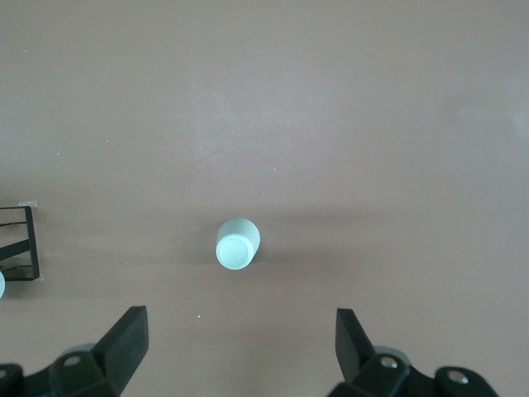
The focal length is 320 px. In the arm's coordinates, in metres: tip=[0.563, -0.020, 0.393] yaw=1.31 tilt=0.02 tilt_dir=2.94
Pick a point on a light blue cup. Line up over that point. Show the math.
Light blue cup: at (237, 237)
Going straight down, the gripper lands at: (258, 212)
Error right in the image ≈ -0.030 m
Error up in the image ≈ -0.026 m
Image right, in the arm's axes = (cos(yaw), sin(yaw)) = (cos(1.31), sin(1.31)) = (0.258, 0.966)
Image up, in the arm's axes = (-sin(yaw), cos(yaw)) = (-0.966, 0.258)
Move = error right * image right + error up * image up = -0.030 * (0.258, 0.966) + (-0.026) * (-0.966, 0.258) = (0.017, -0.036) m
Goal = tip + move = (0.563, -0.020) + (0.017, -0.036) = (0.580, -0.056) m
Length of the move = sqrt(0.017^2 + (-0.036)^2) = 0.040 m
Lined up before moving (within 0.02 m)? 0.040 >= 0.02, so no
